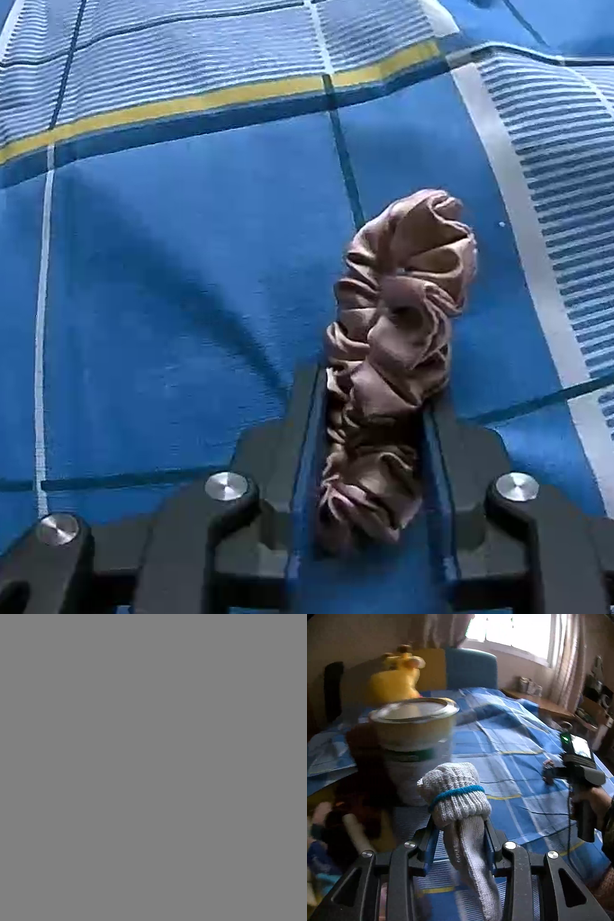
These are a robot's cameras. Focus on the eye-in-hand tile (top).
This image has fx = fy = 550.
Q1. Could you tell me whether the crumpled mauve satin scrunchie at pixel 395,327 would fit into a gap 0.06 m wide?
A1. Yes.

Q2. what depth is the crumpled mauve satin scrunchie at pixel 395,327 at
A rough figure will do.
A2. 4 in.

